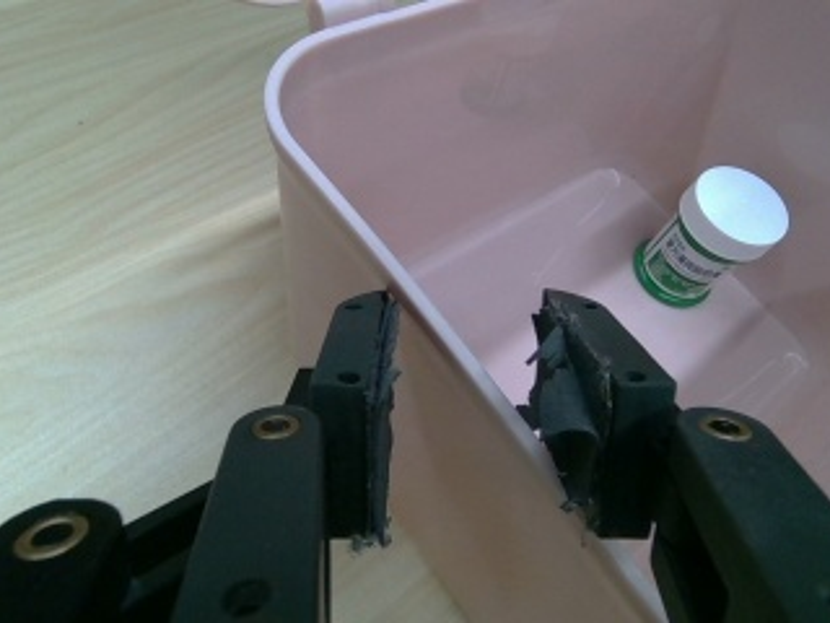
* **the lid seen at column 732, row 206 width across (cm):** 3.8
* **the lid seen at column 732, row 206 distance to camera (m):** 0.224
